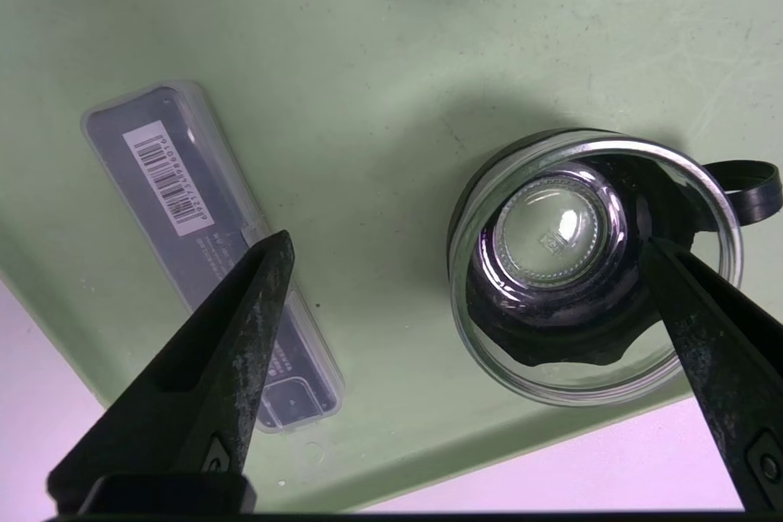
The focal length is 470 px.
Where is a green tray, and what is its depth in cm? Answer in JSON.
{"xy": [370, 93], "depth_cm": 15.0}
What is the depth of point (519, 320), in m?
0.156
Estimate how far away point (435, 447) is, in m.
0.199
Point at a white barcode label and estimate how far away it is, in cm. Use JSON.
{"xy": [148, 140], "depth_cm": 13.9}
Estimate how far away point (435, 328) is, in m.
0.180
